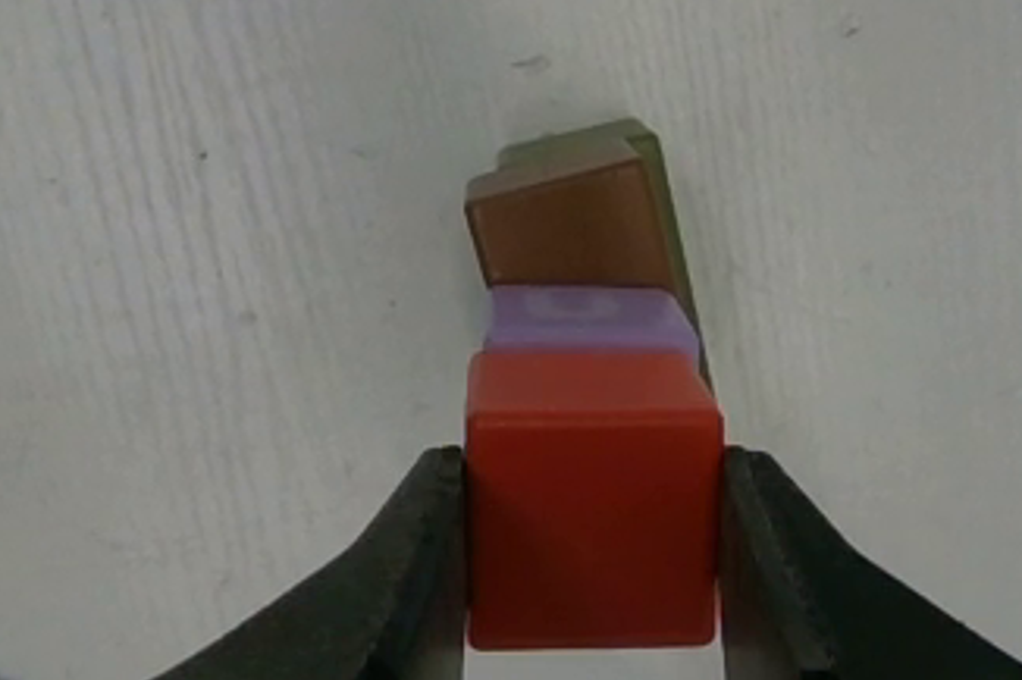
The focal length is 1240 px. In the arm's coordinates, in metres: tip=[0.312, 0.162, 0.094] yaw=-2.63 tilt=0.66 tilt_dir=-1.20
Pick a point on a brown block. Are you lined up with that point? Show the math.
Brown block: pixel (575, 217)
Going straight down, the gripper lands at: (606, 446)
Gap right in the image ≈ 0.000 m
Gap up in the image ≈ 0.020 m
Image right, in the arm's axes = (cos(yaw), sin(yaw)) = (cos(-2.63), sin(-2.63)) = (-0.872, -0.490)
Image up, in the arm's axes = (-sin(yaw), cos(yaw)) = (0.490, -0.872)
Move = gap right × image right + gap up × image up = 0.000 × (-0.872, -0.490) + 0.020 × (0.490, -0.872) = (0.010, -0.017) m
New position = tip + move = (0.312, 0.162) + (0.010, -0.017) = (0.322, 0.145) m
Distance to move = √(0.010² + (-0.017)²) = 0.01972 m
Lined up (within 0.02 m)? 0.01972 < 0.02, so yes
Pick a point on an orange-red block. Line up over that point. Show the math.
Orange-red block: pixel (597, 449)
Going straight down, the gripper lands at: (606, 446)
Gap right in the image ≈ -0.003 m
Gap up in the image ≈ 0.003 m
Image right, in the arm's axes = (cos(yaw), sin(yaw)) = (cos(-2.63), sin(-2.63)) = (-0.872, -0.490)
Image up, in the arm's axes = (-sin(yaw), cos(yaw)) = (0.490, -0.872)
Move = gap right × image right + gap up × image up = -0.003 × (-0.872, -0.490) + 0.003 × (0.490, -0.872) = (0.004, -0.001) m
New position = tip + move = (0.312, 0.162) + (0.004, -0.001) = (0.316, 0.161) m
Distance to move = √(0.004² + (-0.001)²) = 0.004 m
Lined up before moving (within 0.02 m)? 0.004 < 0.02, so yes
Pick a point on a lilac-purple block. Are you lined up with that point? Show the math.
Lilac-purple block: pixel (534, 318)
Going straight down, the gripper lands at: (606, 446)
Gap right in the image ≈ -0.008 m
Gap up in the image ≈ 0.009 m
Image right, in the arm's axes = (cos(yaw), sin(yaw)) = (cos(-2.63), sin(-2.63)) = (-0.872, -0.490)
Image up, in the arm's axes = (-sin(yaw), cos(yaw)) = (0.490, -0.872)
Move = gap right × image right + gap up × image up = -0.008 × (-0.872, -0.490) + 0.009 × (0.490, -0.872) = (0.011, -0.004) m
New position = tip + move = (0.312, 0.162) + (0.011, -0.004) = (0.323, 0.158) m
Distance to move = √(0.011² + (-0.004)²) = 0.012 m
Lined up (within 0.02 m)? 0.012 < 0.02, so yes
